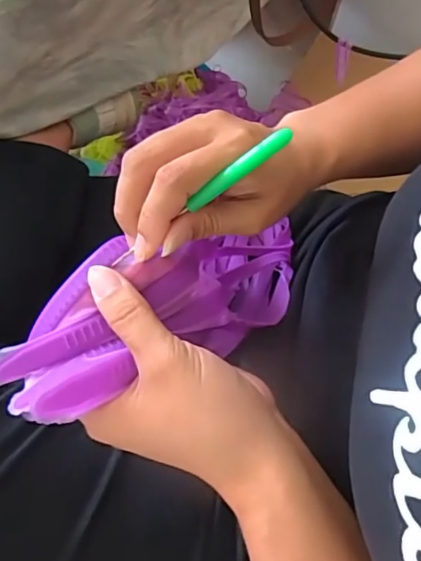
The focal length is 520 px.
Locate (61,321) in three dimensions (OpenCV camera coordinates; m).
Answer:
(-0.076, 0.018, 0.271)

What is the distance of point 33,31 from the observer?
1.390 feet

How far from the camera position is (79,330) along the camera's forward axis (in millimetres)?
271

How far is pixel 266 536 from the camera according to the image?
25.8cm

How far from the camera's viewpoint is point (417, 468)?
211mm

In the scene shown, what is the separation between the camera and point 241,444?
253 millimetres

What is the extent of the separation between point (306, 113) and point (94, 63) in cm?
32.7

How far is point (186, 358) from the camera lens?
0.254 m

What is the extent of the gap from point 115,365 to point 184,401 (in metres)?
0.038

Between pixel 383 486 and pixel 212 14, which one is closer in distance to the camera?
pixel 383 486

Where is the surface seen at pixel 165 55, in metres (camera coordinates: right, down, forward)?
(-0.055, -0.281, 0.604)

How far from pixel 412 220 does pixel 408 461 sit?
0.334 ft

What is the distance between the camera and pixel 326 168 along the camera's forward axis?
12.50 inches

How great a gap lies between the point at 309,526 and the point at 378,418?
0.061m

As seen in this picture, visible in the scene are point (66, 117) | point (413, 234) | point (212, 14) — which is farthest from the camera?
point (212, 14)

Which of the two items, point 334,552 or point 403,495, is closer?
point 403,495

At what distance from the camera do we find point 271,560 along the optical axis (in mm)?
260

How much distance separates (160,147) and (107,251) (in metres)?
0.065

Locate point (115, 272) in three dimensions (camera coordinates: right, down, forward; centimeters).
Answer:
(-5.0, -0.7, 27.4)

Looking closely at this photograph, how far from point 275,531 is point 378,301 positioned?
0.365ft

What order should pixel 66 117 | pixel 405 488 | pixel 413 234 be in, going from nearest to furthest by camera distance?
pixel 405 488 < pixel 413 234 < pixel 66 117

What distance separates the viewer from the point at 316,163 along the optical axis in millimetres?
312

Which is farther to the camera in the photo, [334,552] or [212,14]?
[212,14]
